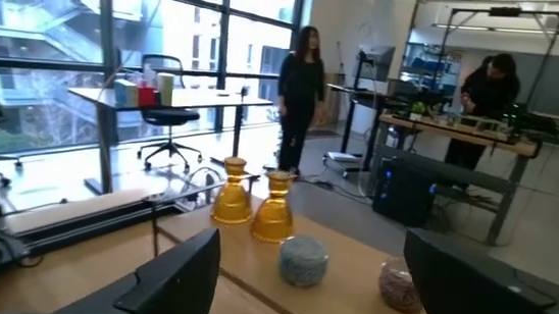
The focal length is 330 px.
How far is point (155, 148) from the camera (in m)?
3.62
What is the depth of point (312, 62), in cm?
297.0
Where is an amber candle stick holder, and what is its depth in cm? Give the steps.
Location: (271, 229)
Opposite edges: (271, 242), (272, 171)
Size in the image = sqrt((272 - 271)^2 + (242 - 171)^2) = 71 px
Real size: about 10.2 cm
Distance from the camera = focal length * real size / size in the image = 330 * 10.2 / 71 = 47.4 cm
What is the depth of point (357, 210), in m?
3.12
